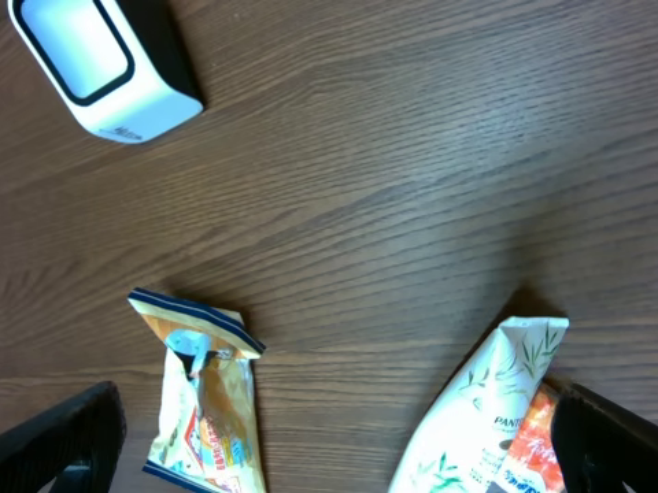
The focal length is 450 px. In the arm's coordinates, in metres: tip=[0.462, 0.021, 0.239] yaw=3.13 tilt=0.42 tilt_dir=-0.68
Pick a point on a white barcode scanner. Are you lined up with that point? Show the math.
White barcode scanner: pixel (100, 62)
Going straight down, the gripper lands at: (451, 239)
Offset right in the picture ≈ -0.246 m
Offset up in the picture ≈ 0.126 m
Picture right, in the arm's axes = (cos(yaw), sin(yaw)) = (cos(3.13), sin(3.13)) = (-1.000, 0.012)
Picture up, in the arm's axes = (-sin(yaw), cos(yaw)) = (-0.012, -1.000)
Move = offset right * picture right + offset up * picture up = -0.246 * (-1.000, 0.012) + 0.126 * (-0.012, -1.000) = (0.244, -0.129) m
Target = tip + move = (0.462, 0.021) + (0.244, -0.129) = (0.706, -0.108) m
Length of the move = sqrt(0.244^2 + (-0.129)^2) = 0.276 m
Lined up (within 0.02 m)? 0.276 >= 0.02, so no
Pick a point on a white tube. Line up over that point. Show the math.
White tube: pixel (484, 410)
Going straight down, the gripper lands at: (451, 239)
Offset right in the picture ≈ 0.030 m
Offset up in the picture ≈ -0.101 m
Picture right, in the arm's axes = (cos(yaw), sin(yaw)) = (cos(3.13), sin(3.13)) = (-1.000, 0.012)
Picture up, in the arm's axes = (-sin(yaw), cos(yaw)) = (-0.012, -1.000)
Move = offset right * picture right + offset up * picture up = 0.030 * (-1.000, 0.012) + (-0.101) * (-0.012, -1.000) = (-0.029, 0.101) m
Target = tip + move = (0.462, 0.021) + (-0.029, 0.101) = (0.433, 0.122) m
Length of the move = sqrt((-0.029)^2 + 0.101^2) = 0.105 m
Lined up to begin with (within 0.02 m)? 0.105 >= 0.02, so no
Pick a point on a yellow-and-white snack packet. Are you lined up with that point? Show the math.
Yellow-and-white snack packet: pixel (206, 403)
Going straight down, the gripper lands at: (451, 239)
Offset right in the picture ≈ -0.180 m
Offset up in the picture ≈ -0.137 m
Picture right, in the arm's axes = (cos(yaw), sin(yaw)) = (cos(3.13), sin(3.13)) = (-1.000, 0.012)
Picture up, in the arm's axes = (-sin(yaw), cos(yaw)) = (-0.012, -1.000)
Move = offset right * picture right + offset up * picture up = -0.180 * (-1.000, 0.012) + (-0.137) * (-0.012, -1.000) = (0.182, 0.135) m
Target = tip + move = (0.462, 0.021) + (0.182, 0.135) = (0.644, 0.156) m
Length of the move = sqrt(0.182^2 + 0.135^2) = 0.227 m
Lined up (within 0.02 m)? 0.227 >= 0.02, so no
